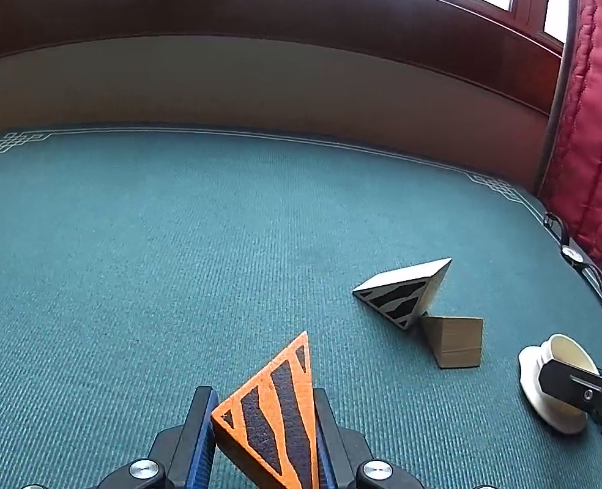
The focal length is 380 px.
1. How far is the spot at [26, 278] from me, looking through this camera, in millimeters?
That's 185 millimetres.
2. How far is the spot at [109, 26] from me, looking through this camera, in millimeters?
That's 416 millimetres.
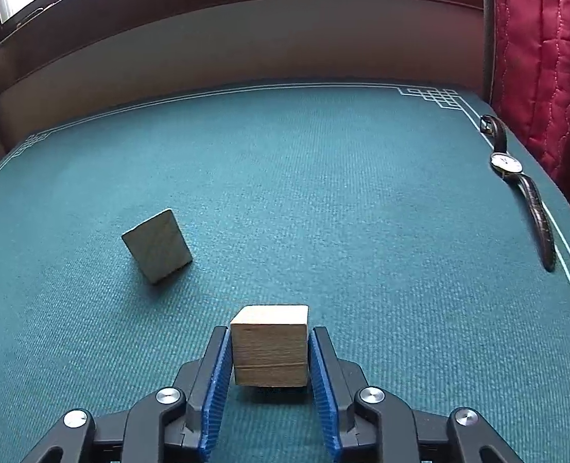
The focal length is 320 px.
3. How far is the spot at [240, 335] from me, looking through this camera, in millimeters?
That's 112 millimetres.
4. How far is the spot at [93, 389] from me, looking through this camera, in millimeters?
That's 124 millimetres.
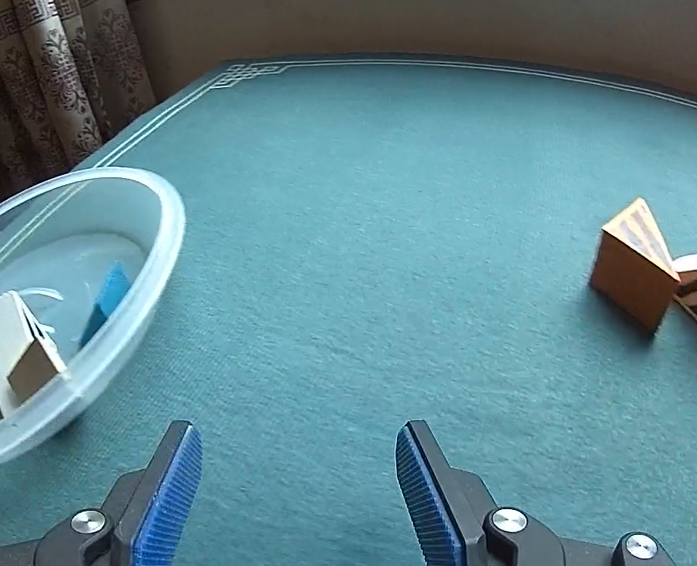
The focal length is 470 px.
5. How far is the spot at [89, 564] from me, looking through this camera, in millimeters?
That's 61 millimetres.
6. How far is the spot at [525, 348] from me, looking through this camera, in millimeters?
That's 170 millimetres.
